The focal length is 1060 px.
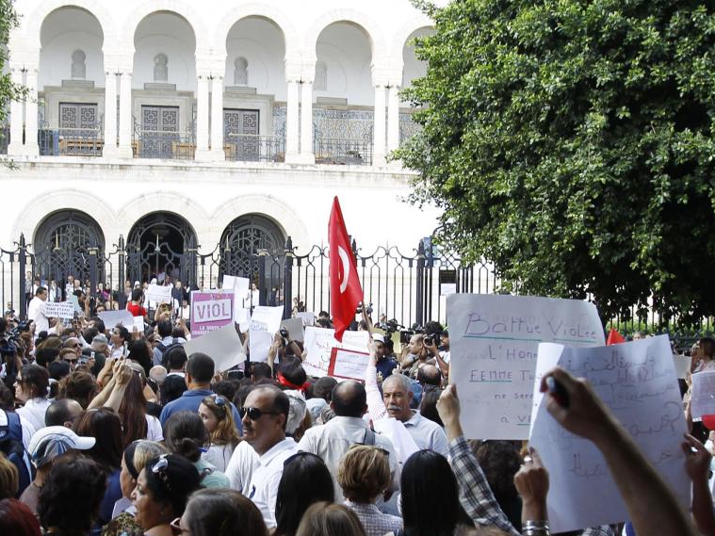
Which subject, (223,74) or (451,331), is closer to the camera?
(451,331)

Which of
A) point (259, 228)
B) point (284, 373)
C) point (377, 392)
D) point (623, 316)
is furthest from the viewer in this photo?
point (259, 228)

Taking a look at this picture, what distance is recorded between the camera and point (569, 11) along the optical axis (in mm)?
13689

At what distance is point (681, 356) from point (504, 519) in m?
5.10

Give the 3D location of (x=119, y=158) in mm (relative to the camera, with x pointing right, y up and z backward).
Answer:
(-7464, 3430, -32689)

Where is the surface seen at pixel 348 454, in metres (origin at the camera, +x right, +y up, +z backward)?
(-0.05, -0.85, -4.87)

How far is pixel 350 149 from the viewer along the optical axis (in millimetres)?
37987

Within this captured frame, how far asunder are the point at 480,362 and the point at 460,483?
0.58m

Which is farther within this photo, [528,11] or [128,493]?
[528,11]

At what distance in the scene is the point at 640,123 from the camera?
13.5m

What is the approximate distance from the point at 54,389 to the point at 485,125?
858 centimetres

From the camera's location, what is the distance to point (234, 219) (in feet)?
111

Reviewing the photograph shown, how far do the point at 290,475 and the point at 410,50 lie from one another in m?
35.9

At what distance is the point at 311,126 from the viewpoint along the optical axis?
35130 mm

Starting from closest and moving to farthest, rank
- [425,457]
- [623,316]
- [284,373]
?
1. [425,457]
2. [284,373]
3. [623,316]

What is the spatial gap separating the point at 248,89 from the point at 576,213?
26.2 meters

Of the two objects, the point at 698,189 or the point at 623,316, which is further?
the point at 623,316

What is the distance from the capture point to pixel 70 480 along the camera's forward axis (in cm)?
401

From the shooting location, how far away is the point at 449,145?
17241mm

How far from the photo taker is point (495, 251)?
1616 cm

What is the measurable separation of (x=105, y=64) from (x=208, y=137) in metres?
4.13

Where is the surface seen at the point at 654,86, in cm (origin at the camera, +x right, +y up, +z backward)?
(361, 223, -1348)

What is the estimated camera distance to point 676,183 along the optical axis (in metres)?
12.8
